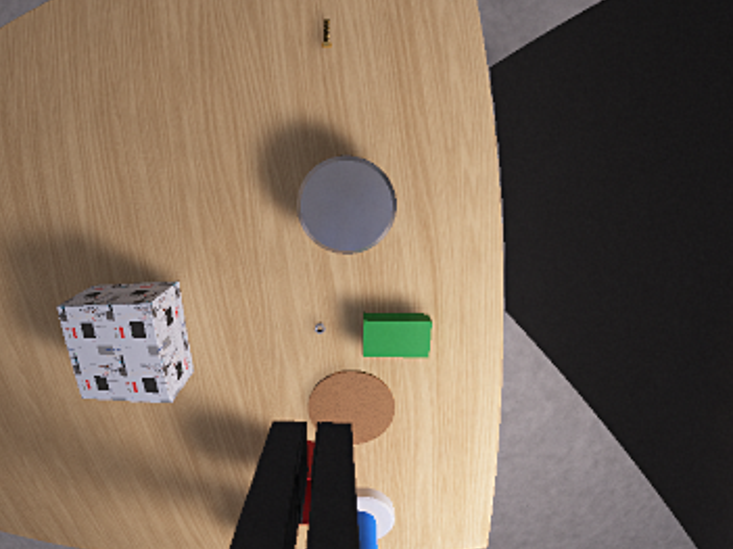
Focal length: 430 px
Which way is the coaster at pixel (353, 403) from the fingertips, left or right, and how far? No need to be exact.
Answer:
15 mm right
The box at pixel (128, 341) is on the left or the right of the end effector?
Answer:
Left
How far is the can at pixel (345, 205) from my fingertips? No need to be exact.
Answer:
267 mm
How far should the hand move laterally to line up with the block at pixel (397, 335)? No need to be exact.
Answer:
55 mm right
